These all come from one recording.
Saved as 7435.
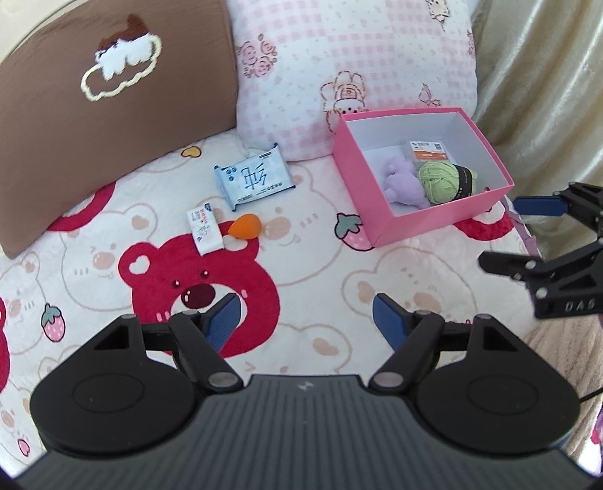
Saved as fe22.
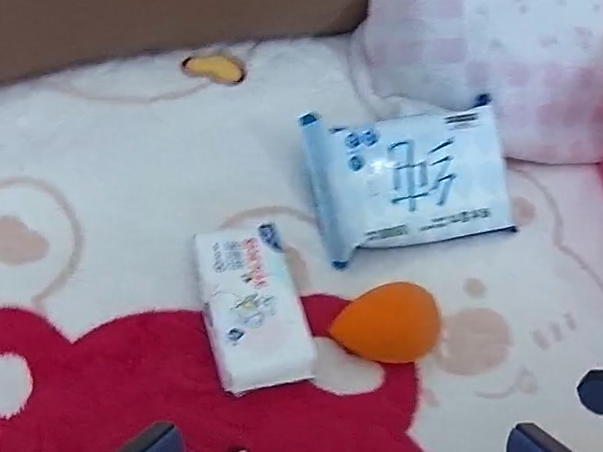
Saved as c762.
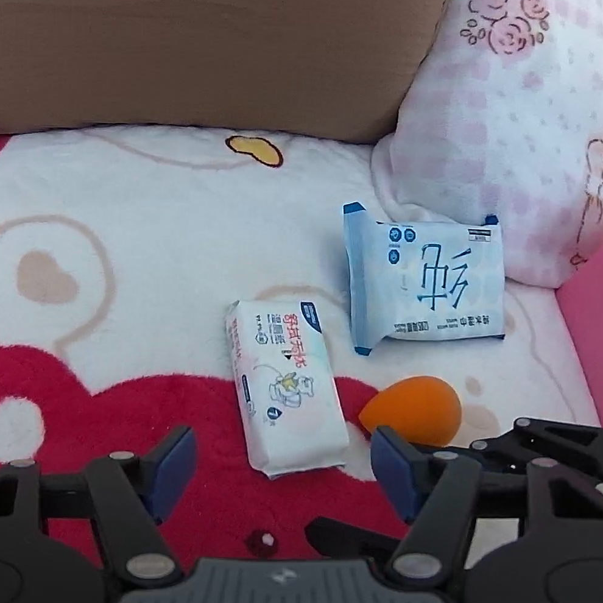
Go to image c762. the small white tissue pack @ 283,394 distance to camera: 8 inches.
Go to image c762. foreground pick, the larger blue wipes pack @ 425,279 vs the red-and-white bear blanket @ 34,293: The red-and-white bear blanket.
